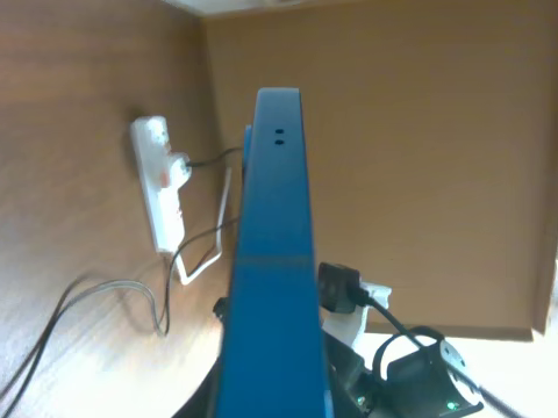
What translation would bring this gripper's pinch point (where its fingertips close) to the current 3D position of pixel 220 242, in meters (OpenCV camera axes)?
(-0.140, 0.045, 0.812)

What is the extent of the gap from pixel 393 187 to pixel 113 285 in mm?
661

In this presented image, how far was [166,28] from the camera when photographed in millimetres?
676

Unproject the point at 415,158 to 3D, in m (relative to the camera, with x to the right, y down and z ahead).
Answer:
(0.317, -0.118, 0.874)

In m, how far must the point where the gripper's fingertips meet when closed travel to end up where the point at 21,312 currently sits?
0.351

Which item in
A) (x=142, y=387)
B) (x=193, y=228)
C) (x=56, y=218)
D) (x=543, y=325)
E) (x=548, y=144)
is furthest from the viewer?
(x=543, y=325)

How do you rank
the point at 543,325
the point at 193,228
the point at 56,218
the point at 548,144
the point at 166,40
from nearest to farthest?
the point at 56,218
the point at 166,40
the point at 193,228
the point at 548,144
the point at 543,325

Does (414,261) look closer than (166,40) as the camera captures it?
No

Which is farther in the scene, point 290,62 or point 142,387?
point 290,62

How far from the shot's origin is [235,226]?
1.029m

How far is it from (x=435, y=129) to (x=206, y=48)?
55.8 centimetres

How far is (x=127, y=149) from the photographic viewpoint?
0.532 m

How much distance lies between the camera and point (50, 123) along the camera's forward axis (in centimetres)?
39.3

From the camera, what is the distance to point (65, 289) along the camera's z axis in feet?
1.322

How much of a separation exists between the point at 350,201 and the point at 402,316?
1.171 feet

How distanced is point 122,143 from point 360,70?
0.554 m

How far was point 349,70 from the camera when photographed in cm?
84.4

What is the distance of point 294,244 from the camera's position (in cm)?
8.6

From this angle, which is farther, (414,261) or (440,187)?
(414,261)

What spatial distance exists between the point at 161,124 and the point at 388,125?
1.707 ft

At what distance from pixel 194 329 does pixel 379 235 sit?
0.499m

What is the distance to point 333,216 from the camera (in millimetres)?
959

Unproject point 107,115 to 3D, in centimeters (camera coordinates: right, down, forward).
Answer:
(-22.3, -12.2, 49.1)

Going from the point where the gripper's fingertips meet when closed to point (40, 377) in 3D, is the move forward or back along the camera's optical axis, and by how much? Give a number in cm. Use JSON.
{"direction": "forward", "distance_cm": 26.8}

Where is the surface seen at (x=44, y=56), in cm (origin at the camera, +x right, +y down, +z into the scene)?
(-24.3, -15.9, 39.1)

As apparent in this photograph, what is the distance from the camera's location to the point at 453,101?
0.822 m

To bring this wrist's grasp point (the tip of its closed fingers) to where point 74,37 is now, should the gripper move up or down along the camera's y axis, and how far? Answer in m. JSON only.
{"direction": "up", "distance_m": 0.233}
